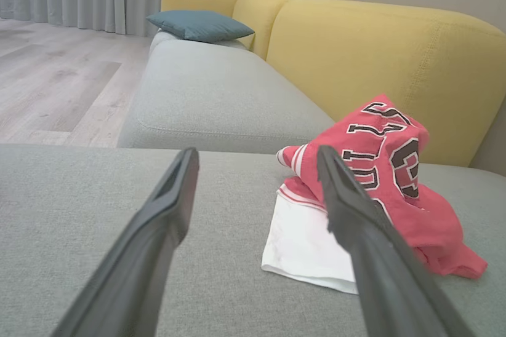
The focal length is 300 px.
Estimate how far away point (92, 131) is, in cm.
123.0
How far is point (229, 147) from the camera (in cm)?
65.5
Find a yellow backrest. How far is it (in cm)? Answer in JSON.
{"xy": [355, 50], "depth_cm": 86.6}
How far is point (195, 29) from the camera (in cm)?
160.9
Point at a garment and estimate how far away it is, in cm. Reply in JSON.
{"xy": [377, 139], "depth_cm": 31.9}
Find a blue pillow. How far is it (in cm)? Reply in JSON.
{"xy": [204, 26], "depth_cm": 165.7}
